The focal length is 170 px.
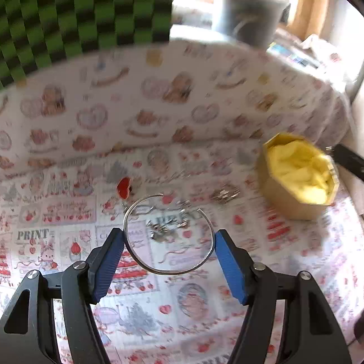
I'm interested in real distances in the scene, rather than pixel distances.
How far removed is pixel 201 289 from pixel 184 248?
0.145 ft

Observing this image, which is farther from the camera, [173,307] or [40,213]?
[40,213]

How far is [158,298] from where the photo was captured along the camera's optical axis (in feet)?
0.427

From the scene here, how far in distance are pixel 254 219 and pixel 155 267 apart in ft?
0.400

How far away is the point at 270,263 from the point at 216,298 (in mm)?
71

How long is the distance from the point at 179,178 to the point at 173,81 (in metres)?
0.110

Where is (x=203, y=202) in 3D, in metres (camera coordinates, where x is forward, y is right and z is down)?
(0.190, 0.024, 0.023)

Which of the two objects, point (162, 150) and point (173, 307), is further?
point (162, 150)

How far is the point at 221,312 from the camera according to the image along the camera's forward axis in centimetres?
12.6

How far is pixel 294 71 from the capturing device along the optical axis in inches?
6.11

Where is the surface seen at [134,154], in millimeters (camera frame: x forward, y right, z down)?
(214, -61, -36)

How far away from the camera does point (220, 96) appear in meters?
0.184

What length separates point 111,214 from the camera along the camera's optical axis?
0.555ft

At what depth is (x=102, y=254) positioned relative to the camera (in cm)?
8.1

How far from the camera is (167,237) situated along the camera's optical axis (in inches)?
6.51

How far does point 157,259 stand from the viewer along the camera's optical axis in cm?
15.2

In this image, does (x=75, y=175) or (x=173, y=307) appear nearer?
(x=173, y=307)
